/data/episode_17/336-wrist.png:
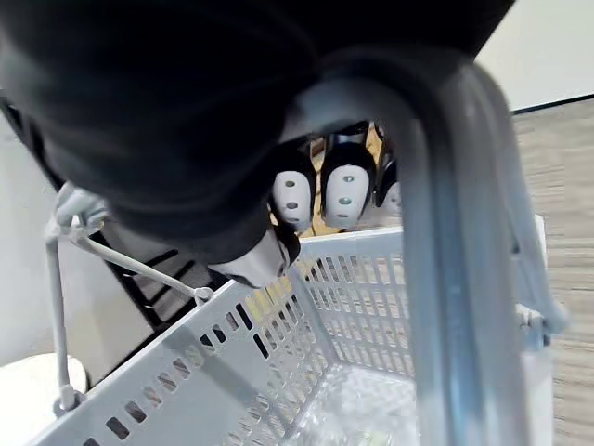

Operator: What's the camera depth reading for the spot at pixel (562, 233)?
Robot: approximately 106.8 cm
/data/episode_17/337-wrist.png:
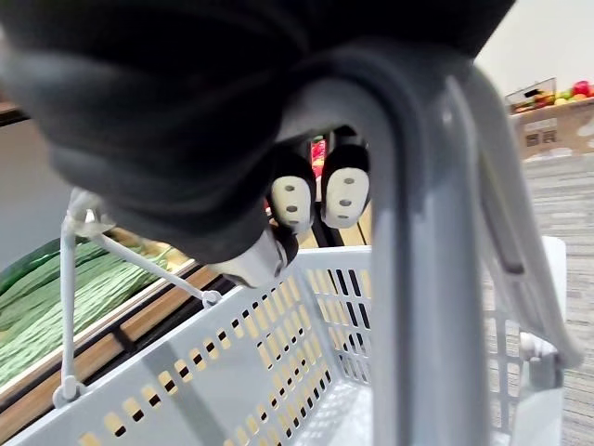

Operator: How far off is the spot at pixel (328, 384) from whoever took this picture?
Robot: approximately 38.5 cm
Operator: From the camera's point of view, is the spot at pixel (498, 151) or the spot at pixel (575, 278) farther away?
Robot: the spot at pixel (575, 278)
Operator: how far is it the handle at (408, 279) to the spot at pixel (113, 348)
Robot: approximately 58.2 cm
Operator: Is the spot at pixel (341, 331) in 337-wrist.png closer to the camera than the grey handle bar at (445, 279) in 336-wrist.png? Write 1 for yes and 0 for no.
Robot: 0
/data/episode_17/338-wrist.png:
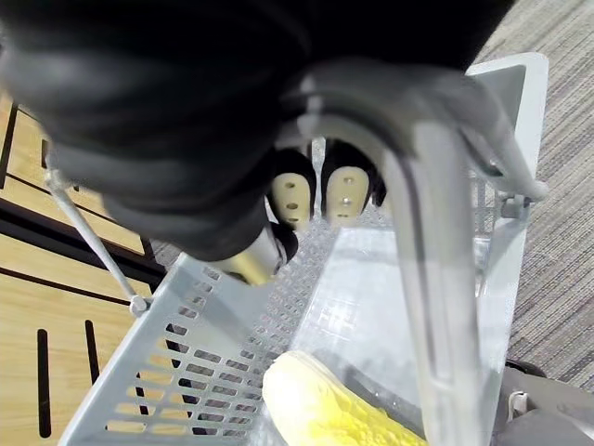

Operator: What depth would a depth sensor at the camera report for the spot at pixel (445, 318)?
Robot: approximately 7.1 cm
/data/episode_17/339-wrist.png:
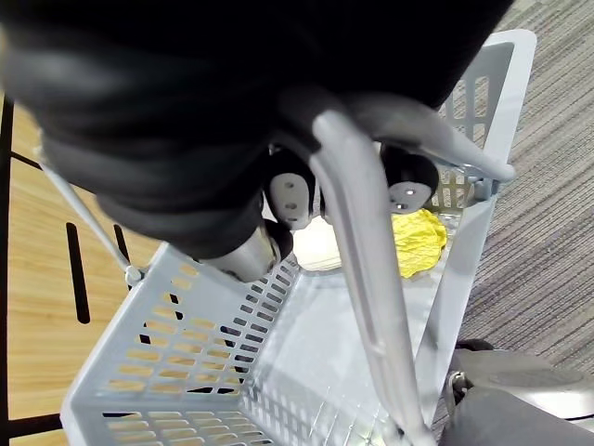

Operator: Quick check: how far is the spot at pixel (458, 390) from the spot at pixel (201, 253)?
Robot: approximately 16.5 cm
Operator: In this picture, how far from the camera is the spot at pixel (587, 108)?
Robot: approximately 58.0 cm
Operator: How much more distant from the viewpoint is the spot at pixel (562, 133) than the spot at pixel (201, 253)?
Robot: approximately 49.6 cm
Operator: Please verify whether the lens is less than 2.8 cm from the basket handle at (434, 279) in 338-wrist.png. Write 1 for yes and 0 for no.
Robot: 0
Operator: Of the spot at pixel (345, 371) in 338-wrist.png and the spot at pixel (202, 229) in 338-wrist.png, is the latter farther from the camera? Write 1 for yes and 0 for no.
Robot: 0
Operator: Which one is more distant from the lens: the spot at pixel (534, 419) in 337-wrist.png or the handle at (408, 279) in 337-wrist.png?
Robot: the spot at pixel (534, 419) in 337-wrist.png
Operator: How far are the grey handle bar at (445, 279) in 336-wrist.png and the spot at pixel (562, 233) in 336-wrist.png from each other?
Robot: approximately 144.4 cm
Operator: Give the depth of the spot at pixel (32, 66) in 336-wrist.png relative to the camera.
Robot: approximately 4.4 cm
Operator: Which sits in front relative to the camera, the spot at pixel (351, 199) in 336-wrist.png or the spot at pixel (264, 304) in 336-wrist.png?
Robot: the spot at pixel (351, 199) in 336-wrist.png
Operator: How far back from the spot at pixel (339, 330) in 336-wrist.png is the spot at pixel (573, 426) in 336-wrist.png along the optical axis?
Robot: approximately 21.0 cm
